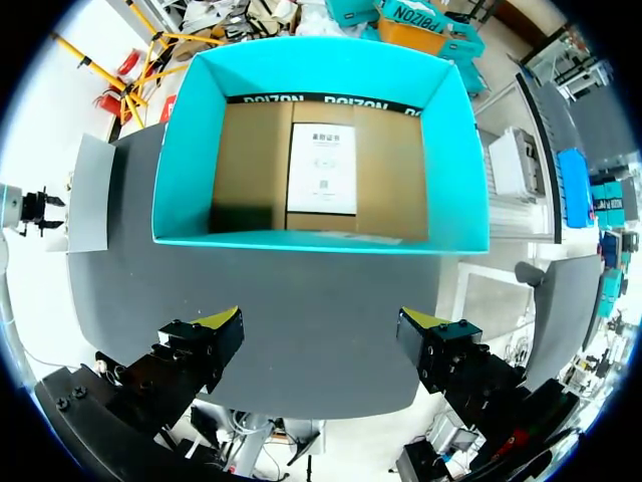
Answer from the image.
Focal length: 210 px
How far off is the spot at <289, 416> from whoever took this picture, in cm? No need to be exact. 36 cm, roughly.
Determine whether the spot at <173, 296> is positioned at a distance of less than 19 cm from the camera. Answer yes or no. no
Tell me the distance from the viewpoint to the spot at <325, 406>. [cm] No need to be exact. Approximately 36 cm.
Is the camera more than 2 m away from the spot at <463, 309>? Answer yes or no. no
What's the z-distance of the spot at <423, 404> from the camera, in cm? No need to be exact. 112 cm, roughly.
